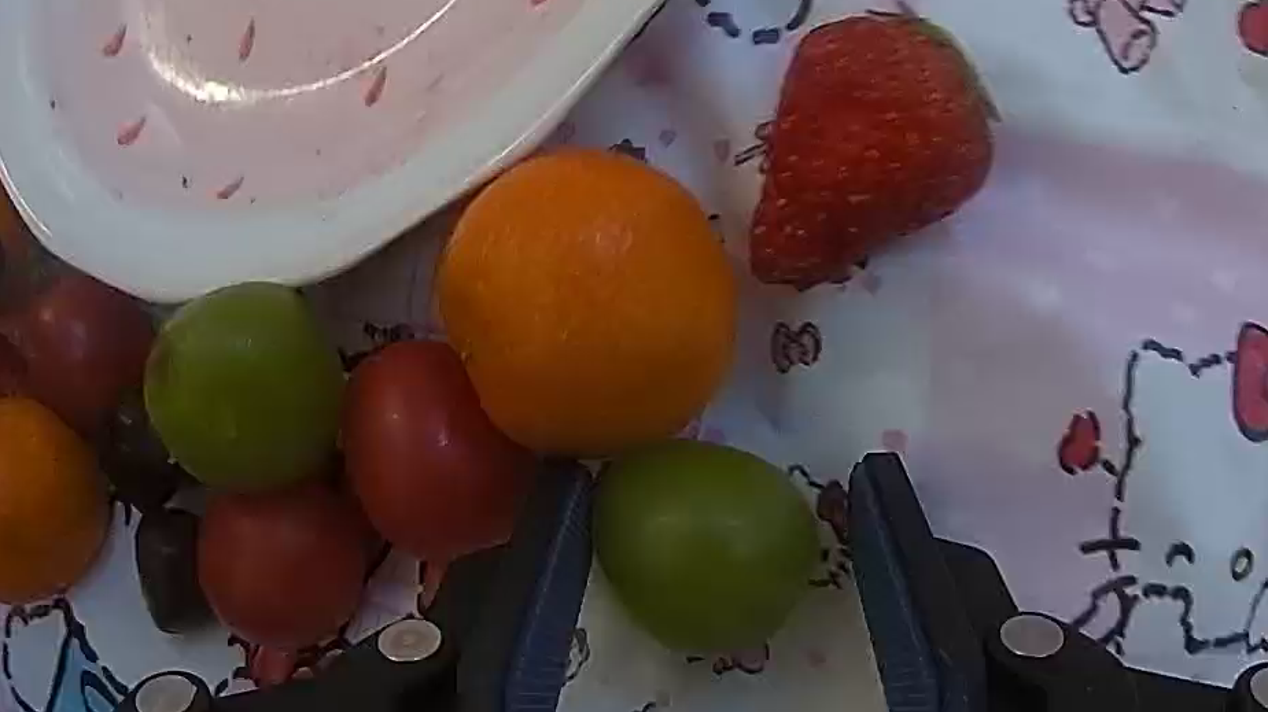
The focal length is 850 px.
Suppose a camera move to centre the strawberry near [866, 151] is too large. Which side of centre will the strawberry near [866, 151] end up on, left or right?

left

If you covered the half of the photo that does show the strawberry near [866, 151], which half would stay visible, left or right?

left

